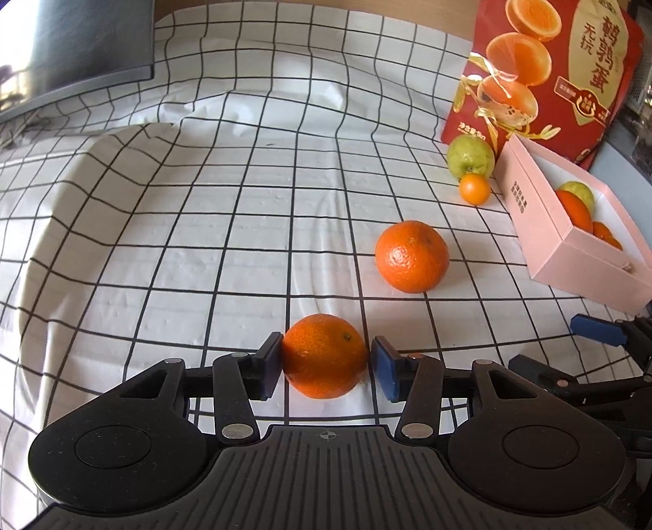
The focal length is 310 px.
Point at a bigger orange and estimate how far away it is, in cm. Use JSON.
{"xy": [412, 257], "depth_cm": 17.5}
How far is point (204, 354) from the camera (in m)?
0.157
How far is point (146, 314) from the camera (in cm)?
16.6
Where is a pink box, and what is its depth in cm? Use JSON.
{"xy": [570, 252], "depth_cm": 19.6}
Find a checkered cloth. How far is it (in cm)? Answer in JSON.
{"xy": [203, 228], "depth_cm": 22.0}
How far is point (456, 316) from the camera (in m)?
0.196
